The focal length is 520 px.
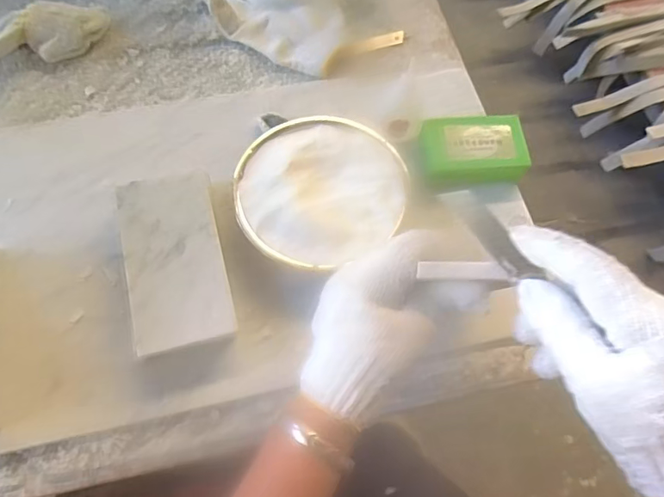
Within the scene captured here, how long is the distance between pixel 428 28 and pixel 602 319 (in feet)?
1.429

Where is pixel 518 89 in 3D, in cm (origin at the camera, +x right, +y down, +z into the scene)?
(57.4, -49.0, 157.9)

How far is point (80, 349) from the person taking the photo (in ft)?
1.366

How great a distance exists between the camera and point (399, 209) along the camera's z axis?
44.4 cm

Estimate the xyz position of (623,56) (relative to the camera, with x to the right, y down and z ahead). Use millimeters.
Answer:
(787, -522, 1388)

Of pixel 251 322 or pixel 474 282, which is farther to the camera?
pixel 251 322

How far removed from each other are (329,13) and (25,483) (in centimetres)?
52.8

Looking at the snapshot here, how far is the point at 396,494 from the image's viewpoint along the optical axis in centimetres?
58.2

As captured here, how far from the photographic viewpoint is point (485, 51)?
1573mm

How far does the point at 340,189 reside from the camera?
448 millimetres

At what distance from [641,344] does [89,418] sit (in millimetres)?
377

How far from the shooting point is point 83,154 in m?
0.495

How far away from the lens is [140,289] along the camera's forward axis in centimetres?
40.2

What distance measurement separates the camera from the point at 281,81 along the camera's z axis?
545 mm

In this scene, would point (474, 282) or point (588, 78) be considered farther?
point (588, 78)

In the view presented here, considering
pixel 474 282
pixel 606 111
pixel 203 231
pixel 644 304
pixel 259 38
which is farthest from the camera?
pixel 606 111

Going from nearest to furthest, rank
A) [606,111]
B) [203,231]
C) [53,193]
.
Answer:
[203,231]
[53,193]
[606,111]

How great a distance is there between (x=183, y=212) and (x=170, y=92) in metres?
0.175

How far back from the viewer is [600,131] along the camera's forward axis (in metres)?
1.470

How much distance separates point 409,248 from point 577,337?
10.0cm

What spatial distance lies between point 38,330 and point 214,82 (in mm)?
294

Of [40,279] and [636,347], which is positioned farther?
[40,279]

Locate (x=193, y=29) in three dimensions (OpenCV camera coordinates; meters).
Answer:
(-0.154, -0.244, 0.567)
